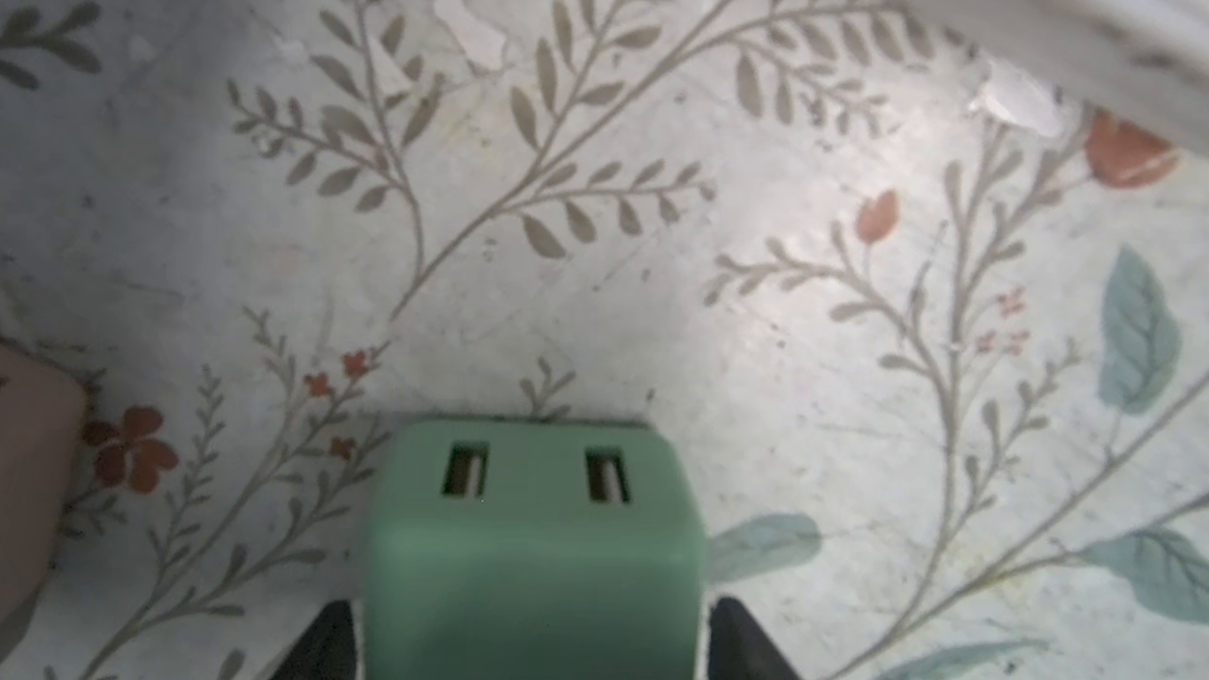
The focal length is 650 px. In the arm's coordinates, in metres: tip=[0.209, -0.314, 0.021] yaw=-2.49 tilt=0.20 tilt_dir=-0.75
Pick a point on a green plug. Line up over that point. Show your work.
Green plug: pixel (529, 540)
Where the gripper would land: (524, 643)
Error right in the picture ~ 0.001 m
Error up in the picture ~ 0.027 m
Picture right, in the arm's axes = (cos(yaw), sin(yaw)) = (cos(-2.49), sin(-2.49)) = (-0.795, -0.606)
Picture up, in the arm's axes = (-sin(yaw), cos(yaw)) = (0.606, -0.795)
Move = error right * picture right + error up * picture up = 0.001 * (-0.795, -0.606) + 0.027 * (0.606, -0.795) = (0.016, -0.022) m
Goal = tip + move = (0.209, -0.314) + (0.016, -0.022) = (0.225, -0.336) m
Distance to move = sqrt(0.016**2 + (-0.022)**2) = 0.027 m
Lined up to begin with (within 0.02 m)? 0.027 >= 0.02, so no
